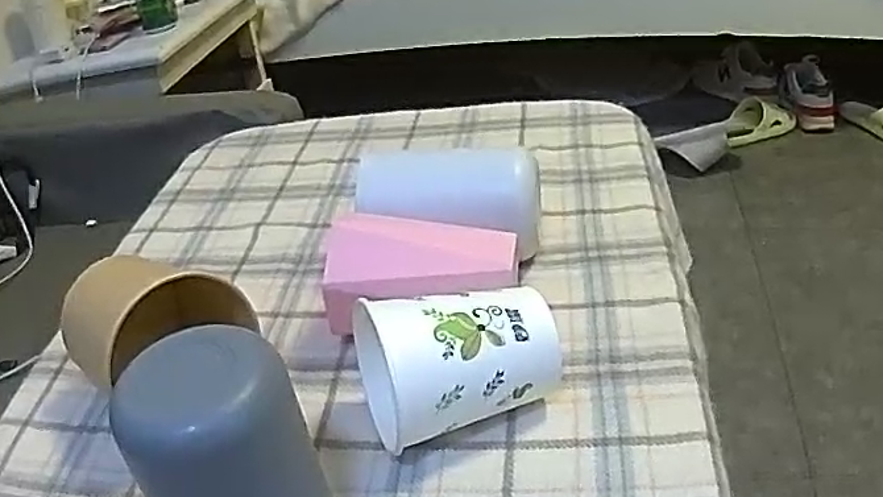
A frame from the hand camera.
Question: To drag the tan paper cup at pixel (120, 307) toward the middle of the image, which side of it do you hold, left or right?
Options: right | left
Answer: right

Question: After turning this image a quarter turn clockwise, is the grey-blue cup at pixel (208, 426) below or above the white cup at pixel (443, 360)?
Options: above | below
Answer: above

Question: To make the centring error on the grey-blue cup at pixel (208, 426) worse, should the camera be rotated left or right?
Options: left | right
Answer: right

